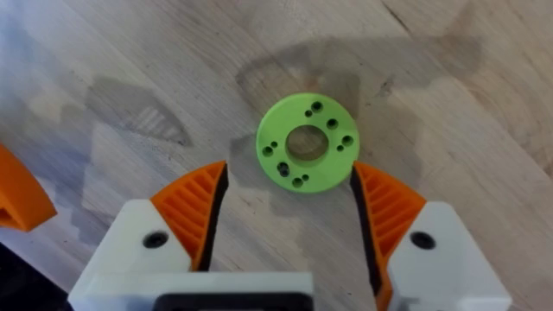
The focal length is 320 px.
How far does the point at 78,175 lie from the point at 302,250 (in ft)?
0.80

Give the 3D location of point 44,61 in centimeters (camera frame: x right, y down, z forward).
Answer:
(-22.1, -8.4, 29.6)

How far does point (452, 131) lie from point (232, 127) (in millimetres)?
196

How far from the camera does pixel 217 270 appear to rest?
1.114 ft

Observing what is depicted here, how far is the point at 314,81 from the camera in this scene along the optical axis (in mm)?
275

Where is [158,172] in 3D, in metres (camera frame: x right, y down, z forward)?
(-0.121, 0.021, 0.315)

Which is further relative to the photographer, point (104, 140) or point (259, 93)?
point (104, 140)

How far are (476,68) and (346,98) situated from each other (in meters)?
0.11

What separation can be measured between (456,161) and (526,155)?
5.8 centimetres

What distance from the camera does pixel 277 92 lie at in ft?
0.92

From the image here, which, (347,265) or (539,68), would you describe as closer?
(539,68)

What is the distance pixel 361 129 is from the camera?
0.28m

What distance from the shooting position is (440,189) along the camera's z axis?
0.29 meters

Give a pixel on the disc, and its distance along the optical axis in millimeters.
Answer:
(308, 142), 289 millimeters

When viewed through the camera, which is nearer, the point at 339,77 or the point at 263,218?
the point at 339,77

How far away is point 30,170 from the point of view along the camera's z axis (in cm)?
33.0

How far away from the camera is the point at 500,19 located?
24.8 centimetres

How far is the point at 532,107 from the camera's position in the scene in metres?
0.26
